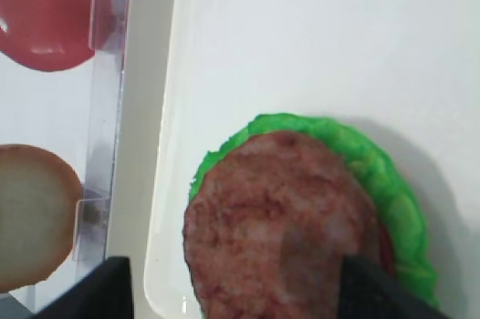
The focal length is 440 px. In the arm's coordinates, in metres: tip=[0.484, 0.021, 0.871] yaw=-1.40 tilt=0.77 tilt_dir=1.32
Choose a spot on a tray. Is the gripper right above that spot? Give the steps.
Tray: at (419, 68)
Going straight down, the gripper lands at: (307, 261)
Gap right in the image ≈ 0.018 m
Gap up in the image ≈ 0.069 m
Image right, in the arm's axes = (cos(yaw), sin(yaw)) = (cos(-1.40), sin(-1.40)) = (0.170, -0.985)
Image up, in the arm's axes = (-sin(yaw), cos(yaw)) = (0.985, 0.170)
Move = gap right × image right + gap up × image up = 0.018 × (0.170, -0.985) + 0.069 × (0.985, 0.170) = (0.071, -0.006) m
Goal = tip + move = (0.484, 0.021) + (0.071, -0.006) = (0.555, 0.015) m
Distance to move = √(0.071² + (-0.006)²) = 0.071 m
Lined up (within 0.02 m)? 0.071 ≥ 0.02, so no
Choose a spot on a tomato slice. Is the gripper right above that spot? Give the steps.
Tomato slice: at (37, 25)
Going straight down, the gripper lands at: (307, 261)
Gap right in the image ≈ -0.164 m
Gap up in the image ≈ 0.103 m
Image right, in the arm's axes = (cos(yaw), sin(yaw)) = (cos(-1.40), sin(-1.40)) = (0.170, -0.985)
Image up, in the arm's axes = (-sin(yaw), cos(yaw)) = (0.985, 0.170)
Move = gap right × image right + gap up × image up = -0.164 × (0.170, -0.985) + 0.103 × (0.985, 0.170) = (0.074, 0.179) m
Goal = tip + move = (0.484, 0.021) + (0.074, 0.179) = (0.558, 0.200) m
Distance to move = √(0.074² + 0.179²) = 0.194 m
Lined up (within 0.02 m)? 0.194 ≥ 0.02, so no
